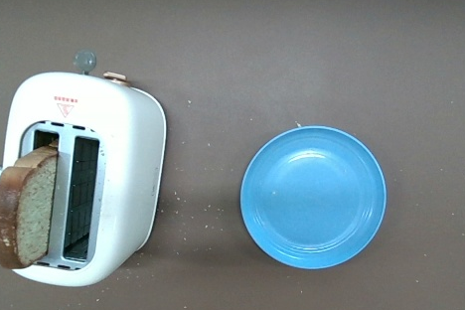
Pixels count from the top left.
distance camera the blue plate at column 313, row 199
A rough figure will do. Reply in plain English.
It's about 0.54 m away.
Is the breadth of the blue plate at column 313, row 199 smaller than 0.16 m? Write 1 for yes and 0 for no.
0
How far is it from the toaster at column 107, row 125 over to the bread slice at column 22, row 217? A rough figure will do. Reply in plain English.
Just about 0.11 m.
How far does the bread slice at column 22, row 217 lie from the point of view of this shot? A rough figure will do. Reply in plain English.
Depth: 0.33 m.
